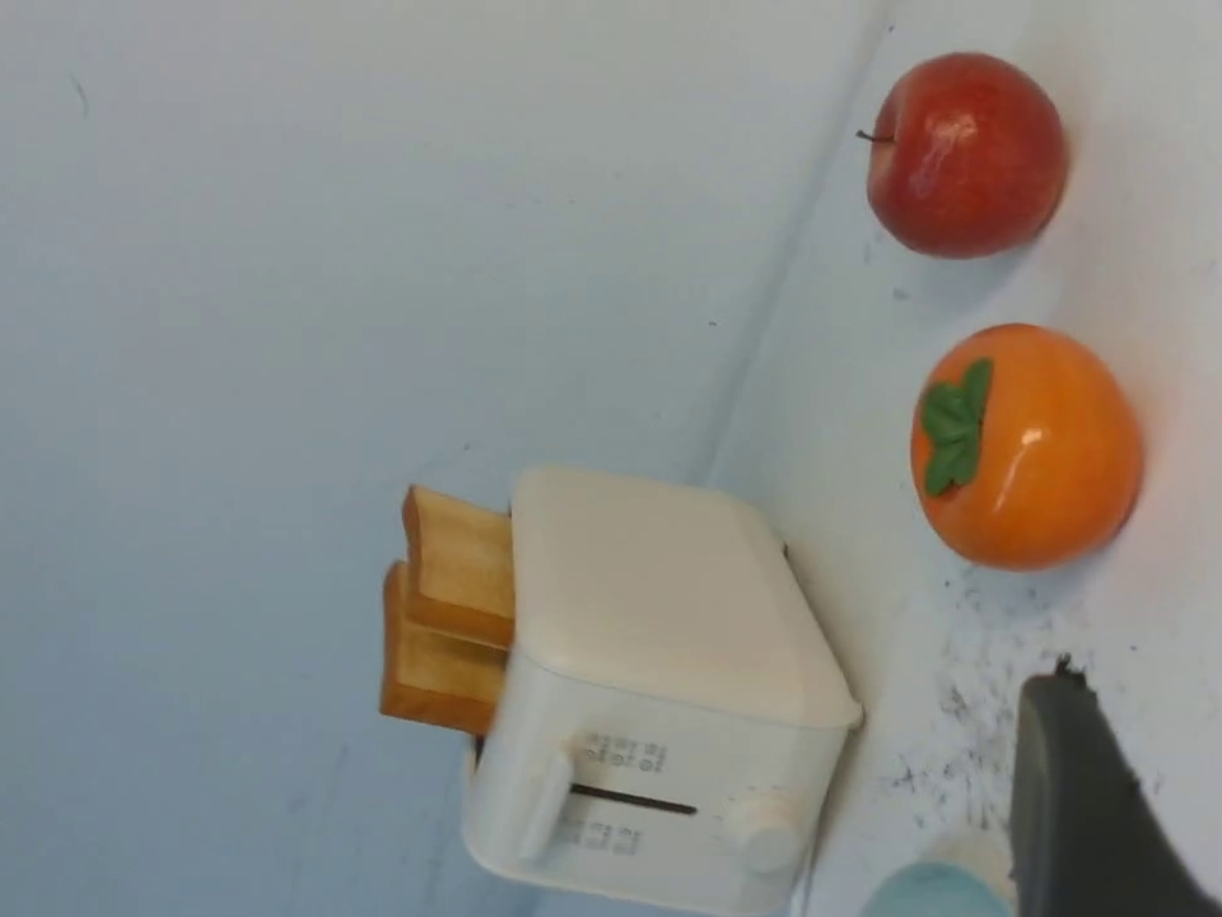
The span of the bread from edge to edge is 0.05 m.
